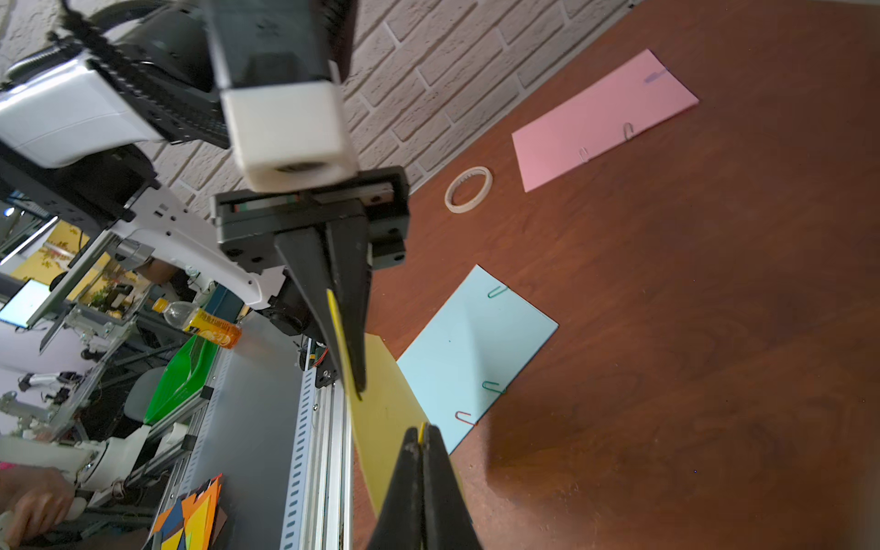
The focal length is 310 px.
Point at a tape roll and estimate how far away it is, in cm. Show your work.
Position in the image: (456, 209)
Opposite edges: (449, 209), (488, 170)
Size in the image = sqrt((488 - 449)**2 + (209 - 170)**2) = 55 px
Real size ~ 9.2 cm
Depth = focal length * real size / size in the image = 310 * 9.2 / 55 = 51.9 cm
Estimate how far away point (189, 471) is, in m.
0.646
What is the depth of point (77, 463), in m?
0.719
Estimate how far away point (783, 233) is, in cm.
24.9
